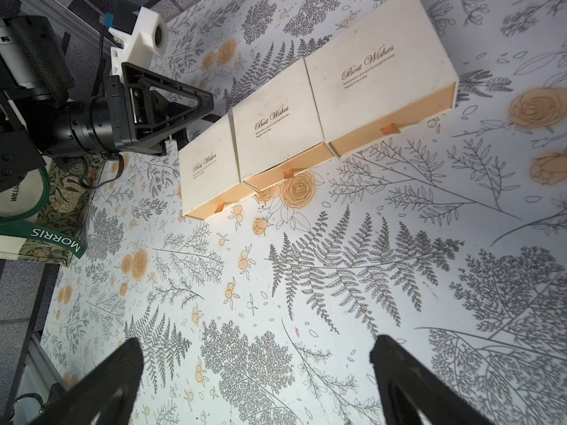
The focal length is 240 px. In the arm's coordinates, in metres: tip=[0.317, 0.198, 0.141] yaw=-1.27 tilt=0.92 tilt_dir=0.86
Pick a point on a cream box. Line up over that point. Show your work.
Cream box: pixel (383, 77)
Spot straight below the gripper: (347, 319)
Gap right in the image ≈ 0.053 m
Gap up in the image ≈ 0.167 m
Image right, in the arm's axes = (cos(yaw), sin(yaw)) = (cos(-1.27), sin(-1.27)) = (0.296, -0.955)
Image up, in the arm's axes = (-sin(yaw), cos(yaw)) = (0.955, 0.296)
Move = gap right × image right + gap up × image up = 0.053 × (0.296, -0.955) + 0.167 × (0.955, 0.296) = (0.175, -0.001) m
New position = tip + move = (0.317, 0.198) + (0.175, -0.001) = (0.492, 0.197) m
Distance to move = √(0.175² + (-0.001)²) = 0.175 m
Already lined up (within 0.02 m)? 0.175 ≥ 0.02, so no
